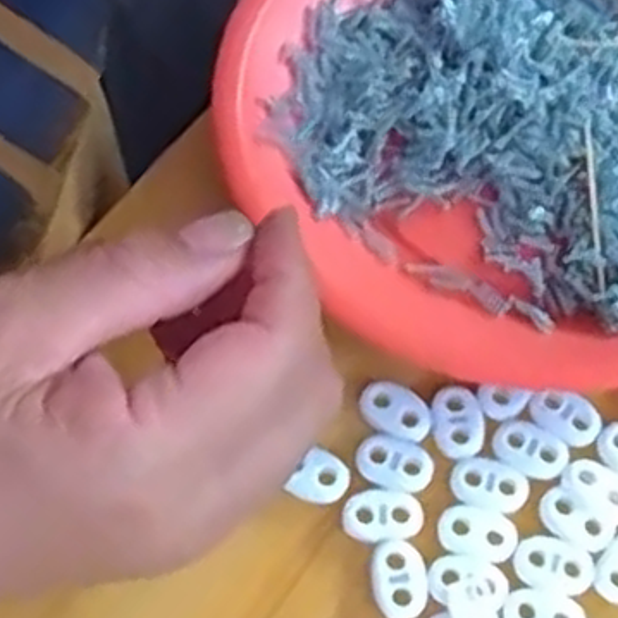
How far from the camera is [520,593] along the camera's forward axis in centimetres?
29.2

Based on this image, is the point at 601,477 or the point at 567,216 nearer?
the point at 601,477

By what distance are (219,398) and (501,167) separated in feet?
0.556

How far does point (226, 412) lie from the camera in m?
0.219

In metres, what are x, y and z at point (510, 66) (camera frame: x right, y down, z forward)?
(0.067, -0.080, 0.365)

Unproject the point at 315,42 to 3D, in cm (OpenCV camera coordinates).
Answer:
(0.3, -8.9, 37.4)

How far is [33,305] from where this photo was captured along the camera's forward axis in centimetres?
22.5

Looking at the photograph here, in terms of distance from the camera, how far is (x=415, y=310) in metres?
0.336

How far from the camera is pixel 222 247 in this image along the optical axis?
0.796 feet

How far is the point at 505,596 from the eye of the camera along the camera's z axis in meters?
0.291

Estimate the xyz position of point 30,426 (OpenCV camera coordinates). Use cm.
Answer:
(-5.4, 2.3, 21.2)

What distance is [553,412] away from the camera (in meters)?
0.317

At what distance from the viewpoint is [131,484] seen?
0.211m

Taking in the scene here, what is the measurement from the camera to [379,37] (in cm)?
37.8

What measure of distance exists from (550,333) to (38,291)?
16.3 centimetres

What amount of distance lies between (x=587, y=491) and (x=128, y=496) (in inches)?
5.83

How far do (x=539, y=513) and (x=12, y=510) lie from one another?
0.499 feet

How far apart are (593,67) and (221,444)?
214 millimetres

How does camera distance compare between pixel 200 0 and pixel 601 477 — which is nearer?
pixel 601 477

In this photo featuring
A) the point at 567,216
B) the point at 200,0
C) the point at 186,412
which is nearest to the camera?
the point at 186,412

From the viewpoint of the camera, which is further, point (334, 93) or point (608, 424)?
point (334, 93)

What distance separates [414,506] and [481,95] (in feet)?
0.464

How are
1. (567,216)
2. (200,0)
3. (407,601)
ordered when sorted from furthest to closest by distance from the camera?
(200,0) > (567,216) > (407,601)
